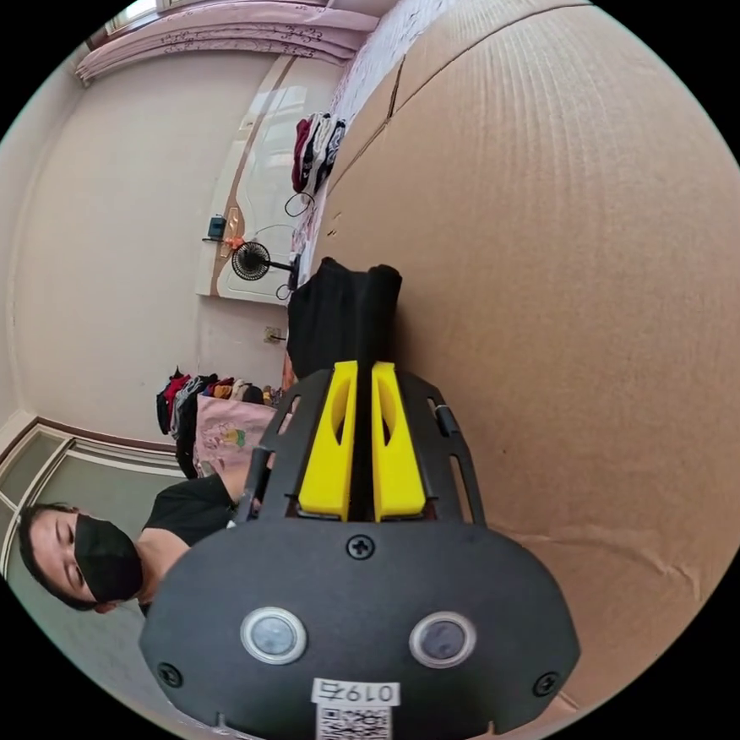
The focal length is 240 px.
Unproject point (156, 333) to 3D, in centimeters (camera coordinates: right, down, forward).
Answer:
(-332.3, -57.4, 275.0)

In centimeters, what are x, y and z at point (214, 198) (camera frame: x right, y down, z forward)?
(-213.7, -242.1, 234.8)

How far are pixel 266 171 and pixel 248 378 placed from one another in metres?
3.23

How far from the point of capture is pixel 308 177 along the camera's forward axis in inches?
72.06

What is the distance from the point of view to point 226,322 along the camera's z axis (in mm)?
3163

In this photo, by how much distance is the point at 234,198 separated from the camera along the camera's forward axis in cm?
243.5

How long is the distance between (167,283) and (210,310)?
2.774 ft

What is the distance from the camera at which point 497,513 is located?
23.0 cm

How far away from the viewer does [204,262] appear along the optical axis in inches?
102.07

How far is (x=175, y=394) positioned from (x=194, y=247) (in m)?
2.15

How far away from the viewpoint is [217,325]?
3128mm

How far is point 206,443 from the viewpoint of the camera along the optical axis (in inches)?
107.14

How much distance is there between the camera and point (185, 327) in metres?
2.93

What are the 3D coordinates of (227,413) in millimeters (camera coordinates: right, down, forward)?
(-1831, 568, 2696)

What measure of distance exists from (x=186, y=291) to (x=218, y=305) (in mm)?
570

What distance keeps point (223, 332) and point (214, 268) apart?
999mm

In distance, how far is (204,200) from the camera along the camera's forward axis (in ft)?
7.84

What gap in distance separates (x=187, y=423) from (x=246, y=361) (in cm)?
134.9
